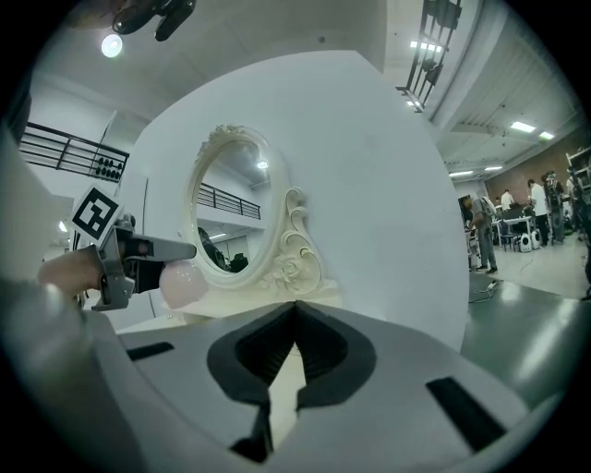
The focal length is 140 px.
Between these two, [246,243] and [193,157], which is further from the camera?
[193,157]

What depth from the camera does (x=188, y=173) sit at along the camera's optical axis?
0.55 m

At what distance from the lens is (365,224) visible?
372 mm

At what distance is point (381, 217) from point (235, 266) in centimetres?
52.5

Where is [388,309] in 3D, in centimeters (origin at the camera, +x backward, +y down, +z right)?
(-33.2, 21.7, 26.7)

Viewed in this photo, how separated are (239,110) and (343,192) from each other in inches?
25.37

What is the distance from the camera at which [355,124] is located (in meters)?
0.39

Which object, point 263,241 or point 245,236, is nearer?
point 263,241

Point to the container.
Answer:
(183, 282)

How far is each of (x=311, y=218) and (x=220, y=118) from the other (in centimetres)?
70.9

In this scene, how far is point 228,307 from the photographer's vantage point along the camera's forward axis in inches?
16.32

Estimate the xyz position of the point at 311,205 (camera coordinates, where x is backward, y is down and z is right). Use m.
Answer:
(-0.419, -0.087, 0.048)

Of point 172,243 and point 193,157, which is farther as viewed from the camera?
point 193,157

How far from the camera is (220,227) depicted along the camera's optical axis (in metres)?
0.55

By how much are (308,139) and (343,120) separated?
14.5cm

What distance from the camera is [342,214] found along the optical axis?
393 mm

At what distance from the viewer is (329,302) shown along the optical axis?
0.34 metres

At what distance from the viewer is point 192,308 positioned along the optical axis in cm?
40.7
